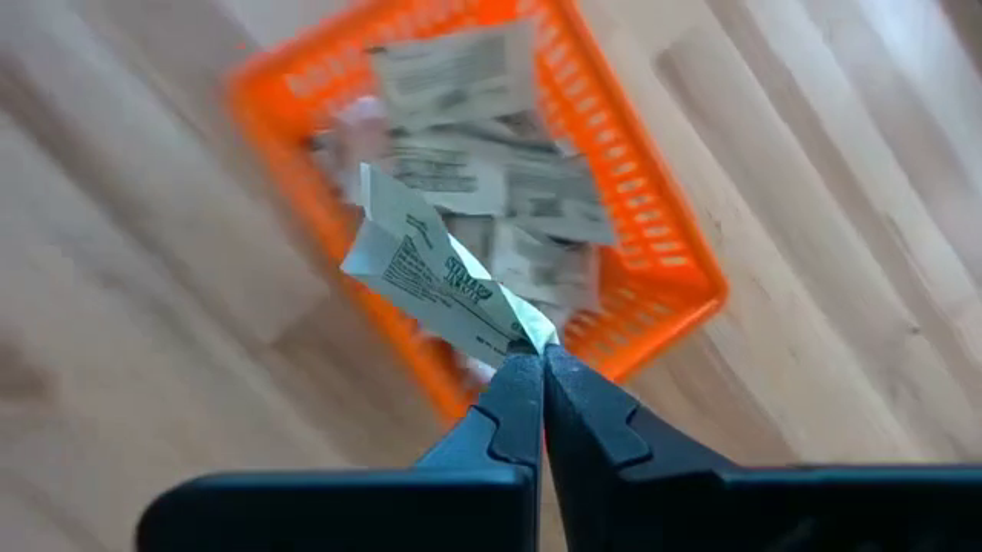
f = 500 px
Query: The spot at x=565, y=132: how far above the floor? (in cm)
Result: 2.2 centimetres.
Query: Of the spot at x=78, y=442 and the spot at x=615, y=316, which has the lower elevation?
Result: The spot at x=78, y=442.
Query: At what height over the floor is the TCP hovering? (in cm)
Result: 11.7 centimetres.
